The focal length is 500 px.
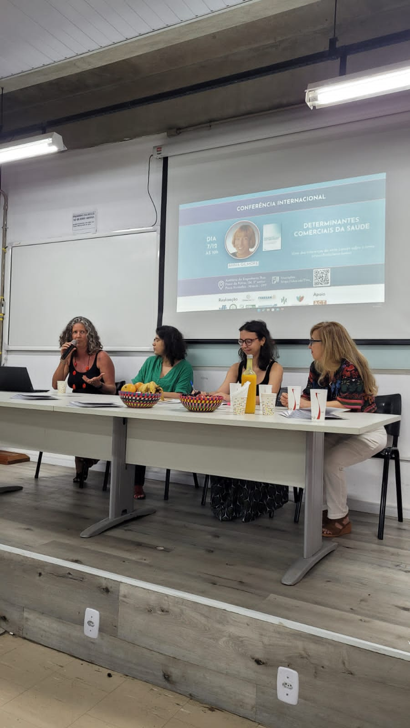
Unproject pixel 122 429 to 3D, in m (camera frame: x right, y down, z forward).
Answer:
(-0.38, 0.30, 2.32)

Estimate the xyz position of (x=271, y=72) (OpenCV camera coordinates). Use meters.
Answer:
(0.41, -1.81, 3.10)

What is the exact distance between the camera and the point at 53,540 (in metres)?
2.19

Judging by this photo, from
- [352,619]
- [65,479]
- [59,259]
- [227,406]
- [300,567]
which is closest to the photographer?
[352,619]

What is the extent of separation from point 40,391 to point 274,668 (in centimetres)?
203

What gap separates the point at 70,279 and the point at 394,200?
8.49ft

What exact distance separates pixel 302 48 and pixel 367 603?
309 centimetres

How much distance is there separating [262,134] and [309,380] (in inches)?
71.7

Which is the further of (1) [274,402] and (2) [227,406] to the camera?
(2) [227,406]

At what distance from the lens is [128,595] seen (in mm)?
1685

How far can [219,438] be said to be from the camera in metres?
2.03

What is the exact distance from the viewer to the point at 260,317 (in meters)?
3.43

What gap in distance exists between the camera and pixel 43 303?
14.3 ft

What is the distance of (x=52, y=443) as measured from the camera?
247 cm

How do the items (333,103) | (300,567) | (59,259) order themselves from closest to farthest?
(300,567), (333,103), (59,259)

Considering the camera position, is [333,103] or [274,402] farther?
[333,103]

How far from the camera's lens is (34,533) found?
2.29 metres

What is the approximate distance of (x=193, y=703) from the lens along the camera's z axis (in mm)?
1516

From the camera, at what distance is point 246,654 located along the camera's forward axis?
1466 mm

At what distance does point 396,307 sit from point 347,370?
89 cm

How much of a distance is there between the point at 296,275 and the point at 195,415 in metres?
1.76

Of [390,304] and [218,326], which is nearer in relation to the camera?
[390,304]

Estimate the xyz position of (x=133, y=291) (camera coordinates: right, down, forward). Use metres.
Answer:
(-0.56, -0.57, 3.91)
